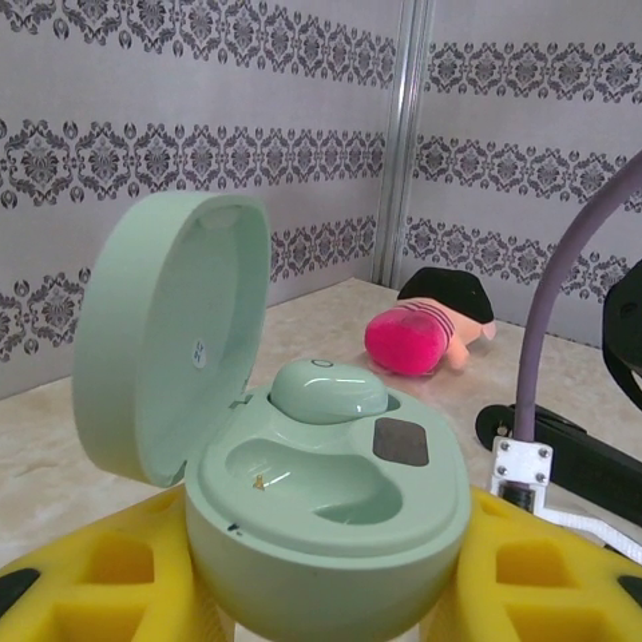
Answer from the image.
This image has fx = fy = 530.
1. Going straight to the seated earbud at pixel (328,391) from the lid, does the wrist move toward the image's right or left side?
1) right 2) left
1
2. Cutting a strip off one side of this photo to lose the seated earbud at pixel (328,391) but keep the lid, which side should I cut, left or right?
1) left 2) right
2
